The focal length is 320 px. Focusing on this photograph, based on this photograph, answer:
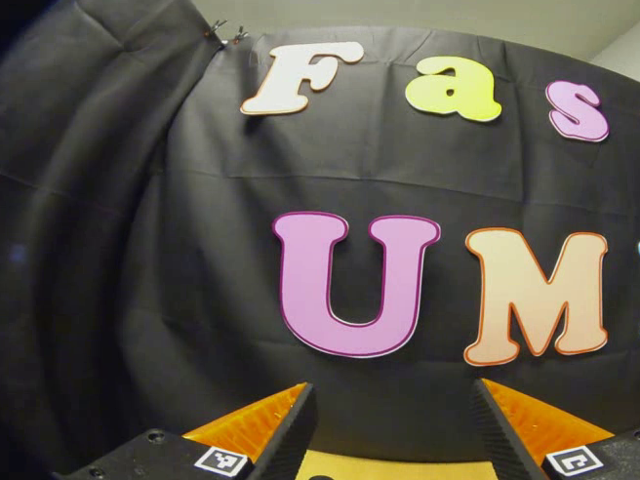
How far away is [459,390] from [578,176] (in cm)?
60.3

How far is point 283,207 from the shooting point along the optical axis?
620 mm

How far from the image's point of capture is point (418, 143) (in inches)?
23.75

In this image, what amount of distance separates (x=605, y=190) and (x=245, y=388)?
3.177ft

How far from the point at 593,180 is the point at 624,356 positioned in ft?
1.55

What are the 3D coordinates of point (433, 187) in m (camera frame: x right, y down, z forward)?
(0.218, -0.118, 0.570)

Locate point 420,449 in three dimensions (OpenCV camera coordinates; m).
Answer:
(0.175, 0.500, 0.489)

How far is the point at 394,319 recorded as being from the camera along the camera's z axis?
0.53 metres

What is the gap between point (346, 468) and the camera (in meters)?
0.49

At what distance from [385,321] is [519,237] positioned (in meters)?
0.32

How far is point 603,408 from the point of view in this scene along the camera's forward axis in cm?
35.7

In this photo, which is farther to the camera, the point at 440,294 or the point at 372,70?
the point at 372,70

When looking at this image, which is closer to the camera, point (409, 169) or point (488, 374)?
point (488, 374)

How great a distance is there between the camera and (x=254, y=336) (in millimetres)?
591

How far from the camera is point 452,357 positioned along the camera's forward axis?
1.626 ft

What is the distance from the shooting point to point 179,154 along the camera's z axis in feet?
2.25

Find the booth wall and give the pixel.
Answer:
(67, 217)
